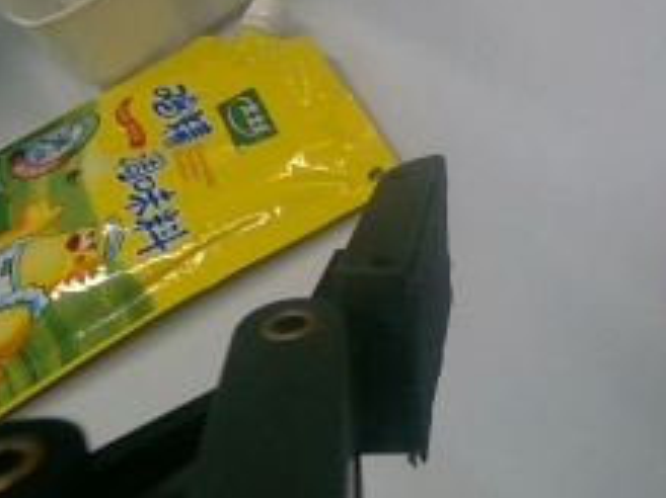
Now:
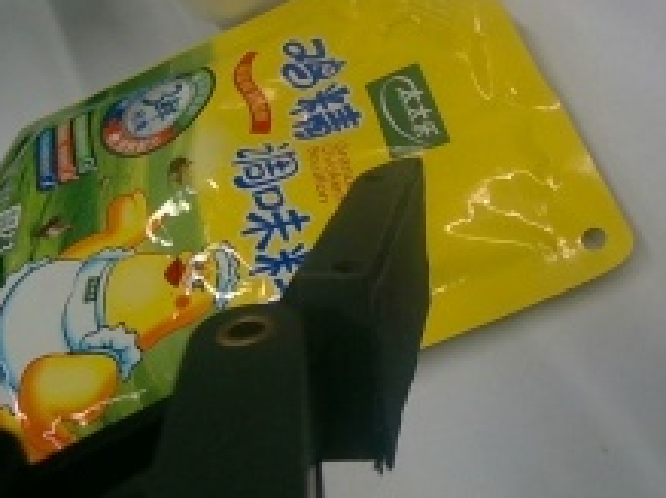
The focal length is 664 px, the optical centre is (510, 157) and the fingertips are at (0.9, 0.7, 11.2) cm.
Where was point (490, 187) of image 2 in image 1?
[304, 154]
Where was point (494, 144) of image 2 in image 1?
[309, 130]
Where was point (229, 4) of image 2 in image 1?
[109, 69]
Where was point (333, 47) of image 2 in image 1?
[192, 87]
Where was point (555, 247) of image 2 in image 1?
[348, 183]
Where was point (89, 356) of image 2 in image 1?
[7, 310]
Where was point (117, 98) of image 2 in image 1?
[20, 144]
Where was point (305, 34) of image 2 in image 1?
[171, 82]
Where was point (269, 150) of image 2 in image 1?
[143, 156]
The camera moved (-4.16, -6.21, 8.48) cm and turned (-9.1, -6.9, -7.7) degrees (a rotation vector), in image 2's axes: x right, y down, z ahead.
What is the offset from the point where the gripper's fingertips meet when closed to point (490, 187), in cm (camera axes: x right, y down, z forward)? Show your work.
Match in image 1: (304, 154)
Lens distortion: small
Corrected for the turn = (304, 154) rotated by (9.1, 6.9, 7.7) degrees = (395, 27)
Shift in y = 27 - 187 = -160 px
Pixels from centre = 27 - 157 = -130 px
Depth = (focal length * move down - pixels from centre * move ahead) / shift = (664 * (-6.21) - (-130) * 8.48) / (-160) = (-4123.44 - (-1102.4)) / (-160) = -3021.04 / (-160) = 18.9 cm
Right of the camera = (x - centre x) * depth / focal length = (490 - 510) * 18.9 / 664 = -0.6 cm
Down from the camera = (y - centre y) * depth / focal length = (187 - 157) * 18.9 / 664 = 0.9 cm
Offset = (right, down, depth) - fingertips = (-0.6, 0.9, 18.9) - (0.9, 0.7, 11.2) = (-1.5, 0.2, 7.7) cm
Between the fingers? no
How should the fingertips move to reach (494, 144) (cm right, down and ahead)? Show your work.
Match in image 1: (309, 130)
Lens distortion: small
Corrected for the turn = (309, 130) rotated by (9.1, 6.9, 7.7) degrees = (403, 4)
Shift in y = 4 - 144 = -140 px
Pixels from centre = 4 - 157 = -153 px
Depth = (focal length * move down - pixels from centre * move ahead) / shift = (664 * (-6.21) - (-153) * 8.48) / (-140) = (-4123.44 - (-1297.44)) / (-140) = -2826 / (-140) = 20.2 cm
Right of the camera = (x - centre x) * depth / focal length = (494 - 510) * 20.2 / 664 = -0.5 cm
Down from the camera = (y - centre y) * depth / focal length = (144 - 157) * 20.2 / 664 = -0.4 cm
Offset = (right, down, depth) - fingertips = (-0.5, -0.4, 20.2) - (0.9, 0.7, 11.2) = (-1.4, -1.1, 9.0) cm
Between the fingers? no
